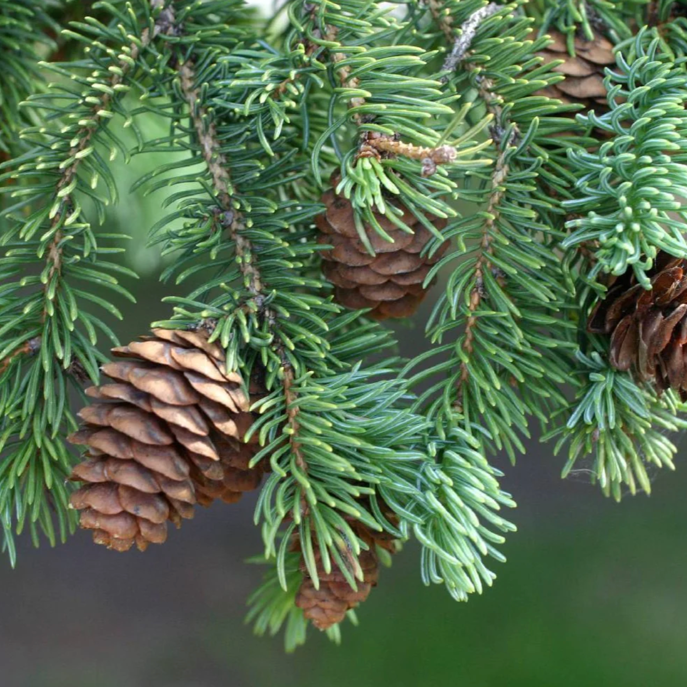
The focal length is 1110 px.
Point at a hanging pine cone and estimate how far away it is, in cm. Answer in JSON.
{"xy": [162, 438], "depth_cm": 22.2}
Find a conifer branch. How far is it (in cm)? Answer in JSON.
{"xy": [484, 256], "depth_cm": 24.0}
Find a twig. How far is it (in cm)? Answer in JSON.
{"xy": [237, 236], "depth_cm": 24.2}
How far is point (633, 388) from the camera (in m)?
0.235
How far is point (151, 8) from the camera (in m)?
0.247
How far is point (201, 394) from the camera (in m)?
0.223
